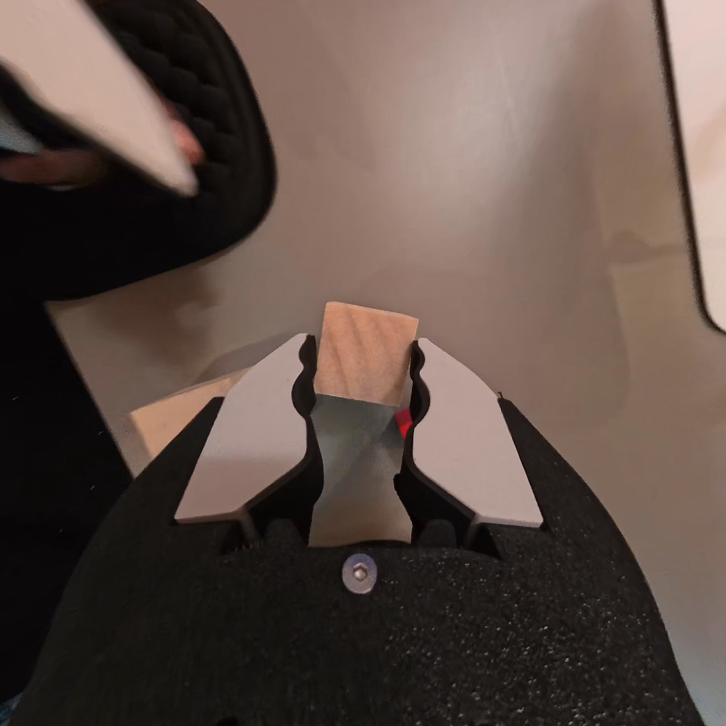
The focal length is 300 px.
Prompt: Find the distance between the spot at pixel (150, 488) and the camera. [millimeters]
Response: It's roughly 66 millimeters from the lens.

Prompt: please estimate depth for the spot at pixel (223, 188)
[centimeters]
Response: Roughly 16.1 centimeters from the viewpoint.

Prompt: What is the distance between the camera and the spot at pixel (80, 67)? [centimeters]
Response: Somewhere near 6.3 centimeters.

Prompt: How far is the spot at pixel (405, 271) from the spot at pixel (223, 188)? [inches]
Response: Roughly 4.3 inches.

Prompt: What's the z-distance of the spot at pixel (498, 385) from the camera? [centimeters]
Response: The camera is 19.7 centimeters from the spot at pixel (498, 385).

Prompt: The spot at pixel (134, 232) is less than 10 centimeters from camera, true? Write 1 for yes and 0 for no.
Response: 0

